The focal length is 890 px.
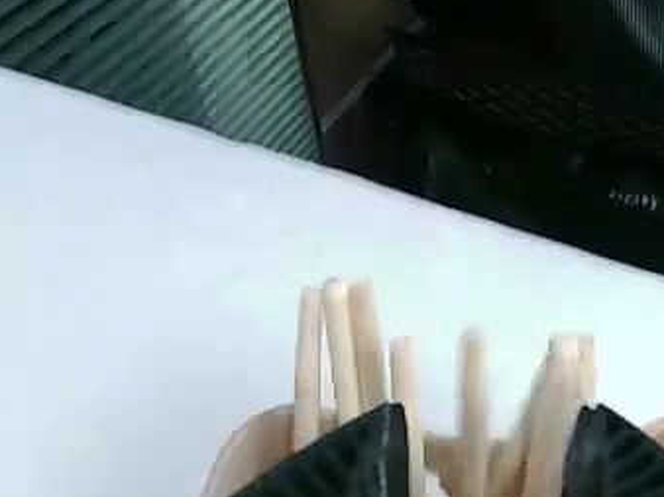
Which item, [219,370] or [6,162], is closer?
[219,370]

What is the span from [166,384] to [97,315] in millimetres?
60

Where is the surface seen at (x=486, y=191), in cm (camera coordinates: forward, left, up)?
(77.2, -13.4, 5.0)

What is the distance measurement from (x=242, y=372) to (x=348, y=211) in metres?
0.115

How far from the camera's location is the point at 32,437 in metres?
0.406

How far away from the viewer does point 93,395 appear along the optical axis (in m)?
0.424

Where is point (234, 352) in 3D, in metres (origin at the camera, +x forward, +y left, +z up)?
(0.437, 0.047, -0.051)

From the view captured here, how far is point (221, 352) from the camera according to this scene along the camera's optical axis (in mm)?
439

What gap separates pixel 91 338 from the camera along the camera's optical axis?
45.0 cm

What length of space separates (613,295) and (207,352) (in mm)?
201

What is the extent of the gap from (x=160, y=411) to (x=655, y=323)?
9.29 inches

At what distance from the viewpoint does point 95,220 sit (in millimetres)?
506

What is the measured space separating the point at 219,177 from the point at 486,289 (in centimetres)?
17.2

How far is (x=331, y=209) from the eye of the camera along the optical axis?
496mm

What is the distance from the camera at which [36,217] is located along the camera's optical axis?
20.18 inches

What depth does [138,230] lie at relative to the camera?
50.0 cm

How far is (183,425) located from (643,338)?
8.53 inches

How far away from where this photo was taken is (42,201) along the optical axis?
0.520m

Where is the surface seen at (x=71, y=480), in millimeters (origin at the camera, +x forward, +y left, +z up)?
(387, 109, -98)
